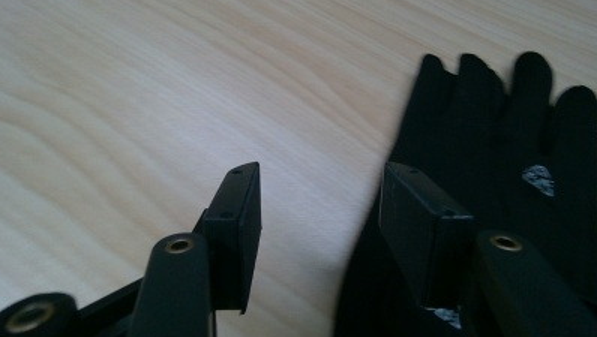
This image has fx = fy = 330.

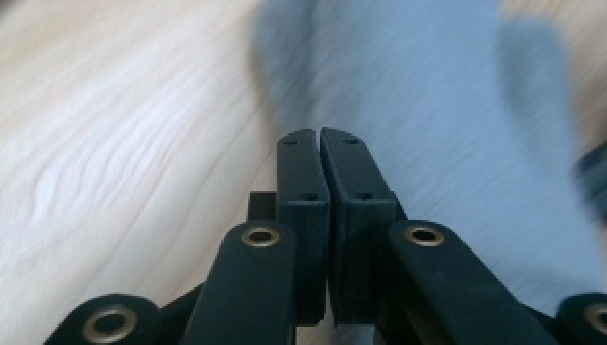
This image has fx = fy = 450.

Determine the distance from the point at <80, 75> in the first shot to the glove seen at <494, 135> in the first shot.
distance from the point at <80, 75> in the first shot to the glove seen at <494, 135> in the first shot is roughly 22.7 centimetres
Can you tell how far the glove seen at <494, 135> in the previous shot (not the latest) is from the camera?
In camera coordinates, the glove seen at <494, 135> in the previous shot (not the latest) has a depth of 17.8 centimetres.
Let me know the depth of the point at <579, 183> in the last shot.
Along the camera's viewing axis, the point at <579, 183> in the last shot is 18.7 centimetres out.
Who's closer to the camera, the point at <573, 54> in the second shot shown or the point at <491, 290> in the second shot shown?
Of the point at <573, 54> in the second shot shown and the point at <491, 290> in the second shot shown, the lower depth value goes to the point at <491, 290> in the second shot shown.
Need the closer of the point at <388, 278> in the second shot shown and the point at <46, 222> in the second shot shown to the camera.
From the camera's viewpoint, the closer of the point at <388, 278> in the second shot shown and the point at <46, 222> in the second shot shown is the point at <388, 278> in the second shot shown.
